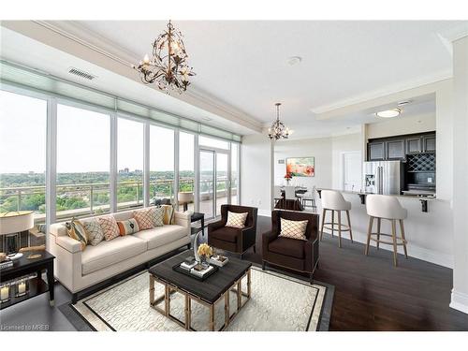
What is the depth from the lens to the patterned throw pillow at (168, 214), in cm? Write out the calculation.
Opposite edges: (167, 204), (169, 224)
True size parallel to the image plane ≈ 37.5 cm
Size in pixels = √((169 − 167)² + (224 − 204)²) = 20 px
Focal length ≈ 190 px
Distance from the camera = focal length × true size ÷ size in pixels = 190 × 37.5 ÷ 20 = 356.2 cm
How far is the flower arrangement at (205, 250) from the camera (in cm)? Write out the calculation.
Opposite edges: (197, 250), (212, 250)
True size parallel to the image plane ≈ 16.1 cm
Size in pixels = 212 − 197 = 15 px
Distance from the camera = focal length × true size ÷ size in pixels = 190 × 16.1 ÷ 15 = 203.9 cm
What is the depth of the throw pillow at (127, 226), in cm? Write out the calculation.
Opposite edges: (118, 228), (138, 225)
True size parallel to the image plane ≈ 31.7 cm
Size in pixels = √((138 − 118)² + (228 − 225)²) = 20 px
Distance from the camera = focal length × true size ÷ size in pixels = 190 × 31.7 ÷ 20 = 301.1 cm
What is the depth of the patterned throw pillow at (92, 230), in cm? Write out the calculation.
Opposite edges: (88, 218), (96, 245)
True size parallel to the image plane ≈ 37.5 cm
Size in pixels = √((96 − 88)² + (245 − 218)²) = 28 px
Distance from the camera = focal length × true size ÷ size in pixels = 190 × 37.5 ÷ 28 = 254.5 cm
